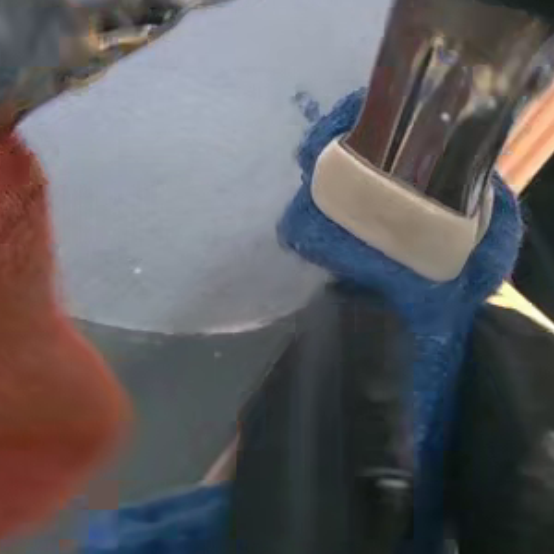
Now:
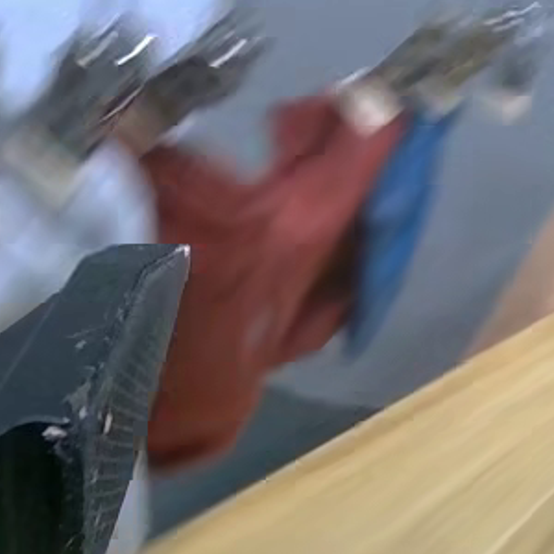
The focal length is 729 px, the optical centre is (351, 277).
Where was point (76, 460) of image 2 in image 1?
on the gripper
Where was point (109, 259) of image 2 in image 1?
on the gripper
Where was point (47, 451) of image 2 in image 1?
on the gripper
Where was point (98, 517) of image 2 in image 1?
on the gripper
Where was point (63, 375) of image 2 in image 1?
on the gripper
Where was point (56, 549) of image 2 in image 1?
on the gripper
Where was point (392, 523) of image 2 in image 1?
out of view
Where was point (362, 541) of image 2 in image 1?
out of view
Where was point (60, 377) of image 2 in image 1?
on the gripper
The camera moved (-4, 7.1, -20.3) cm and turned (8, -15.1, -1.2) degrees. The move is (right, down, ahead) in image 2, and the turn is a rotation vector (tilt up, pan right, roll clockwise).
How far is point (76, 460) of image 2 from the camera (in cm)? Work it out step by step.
Same point in image 1: it moves with the camera, so can't triangulate
Estimated depth ≈ 6.4 cm
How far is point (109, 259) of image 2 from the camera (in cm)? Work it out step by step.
Same point in image 1: it moves with the camera, so can't triangulate
Estimated depth ≈ 8.7 cm
